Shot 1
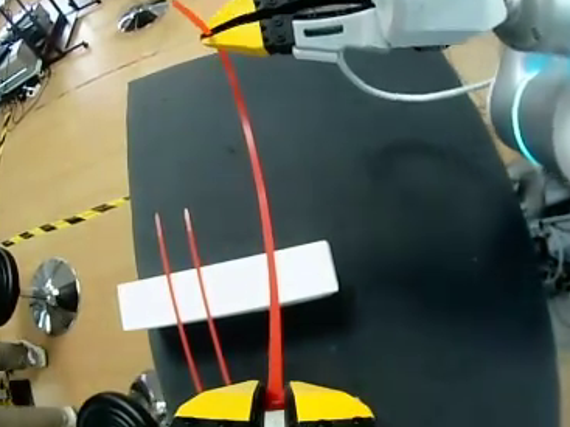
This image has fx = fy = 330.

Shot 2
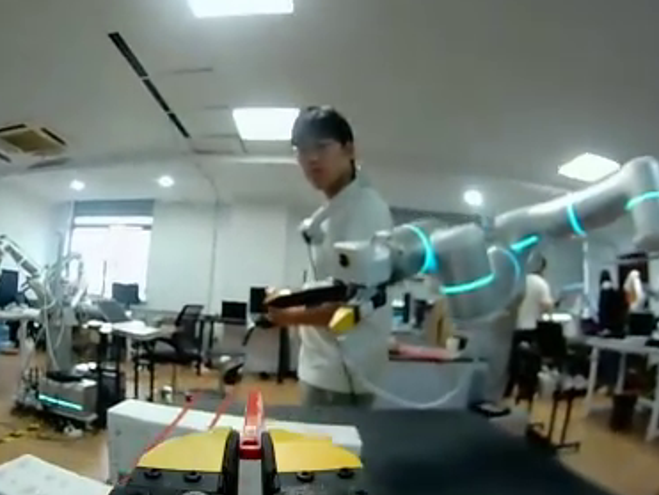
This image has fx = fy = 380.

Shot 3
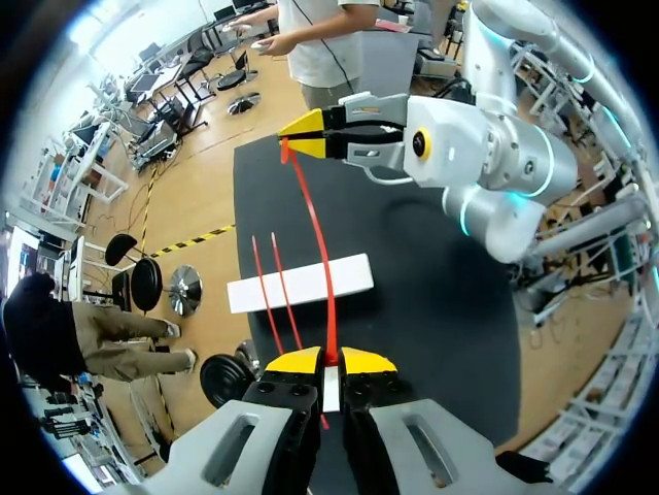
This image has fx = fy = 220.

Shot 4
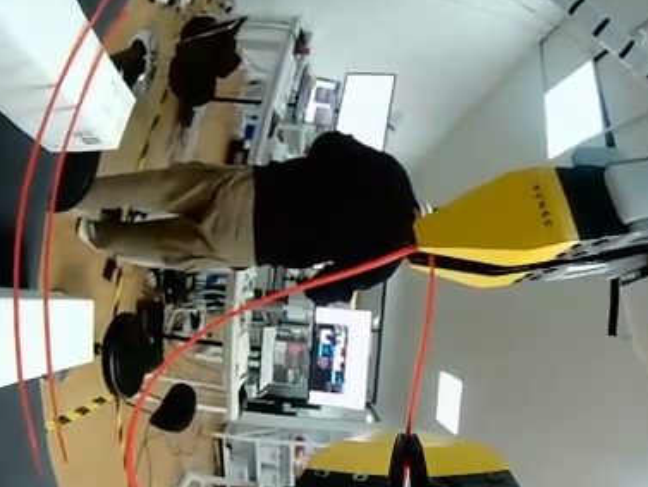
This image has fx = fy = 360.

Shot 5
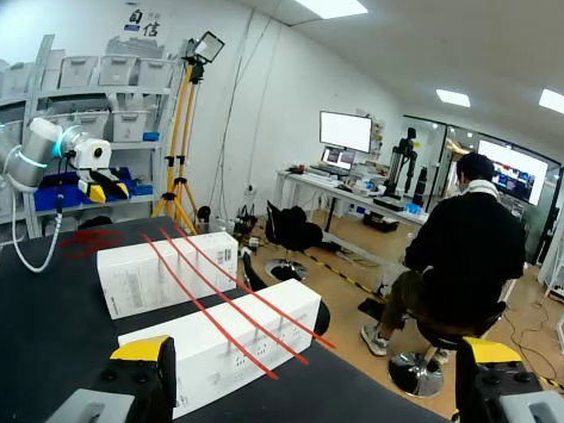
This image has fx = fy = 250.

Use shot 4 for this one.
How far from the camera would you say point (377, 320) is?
approx. 599.9 cm
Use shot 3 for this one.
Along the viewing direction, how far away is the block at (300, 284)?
approx. 38.8 cm
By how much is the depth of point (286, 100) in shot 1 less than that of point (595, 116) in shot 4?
115.0 cm
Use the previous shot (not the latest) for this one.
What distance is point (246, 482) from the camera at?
approx. 269.1 cm
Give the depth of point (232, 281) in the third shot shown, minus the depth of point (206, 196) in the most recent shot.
-143.9 cm
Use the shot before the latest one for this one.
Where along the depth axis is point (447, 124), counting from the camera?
approx. 430.2 cm
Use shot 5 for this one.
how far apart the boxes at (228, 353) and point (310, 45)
approx. 379.1 cm
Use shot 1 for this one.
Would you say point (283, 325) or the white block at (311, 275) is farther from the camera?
point (283, 325)
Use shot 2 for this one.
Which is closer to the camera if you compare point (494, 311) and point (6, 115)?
point (494, 311)
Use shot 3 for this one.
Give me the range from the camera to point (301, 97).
approx. 166.7 cm
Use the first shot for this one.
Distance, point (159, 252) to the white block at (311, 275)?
approx. 27.1 cm
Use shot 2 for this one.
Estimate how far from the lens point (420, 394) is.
approx. 178.1 cm
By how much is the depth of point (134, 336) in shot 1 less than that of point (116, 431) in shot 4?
40.7 cm
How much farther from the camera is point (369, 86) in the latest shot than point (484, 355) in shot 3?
374.1 cm
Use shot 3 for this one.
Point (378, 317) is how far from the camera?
approx. 46.8 cm
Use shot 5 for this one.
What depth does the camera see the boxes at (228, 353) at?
approx. 25.0 cm
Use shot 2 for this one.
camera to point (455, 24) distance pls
approx. 195.7 cm
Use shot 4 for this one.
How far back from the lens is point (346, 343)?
approx. 213.9 cm
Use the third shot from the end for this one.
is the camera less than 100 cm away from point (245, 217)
yes
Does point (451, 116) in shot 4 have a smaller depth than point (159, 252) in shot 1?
no
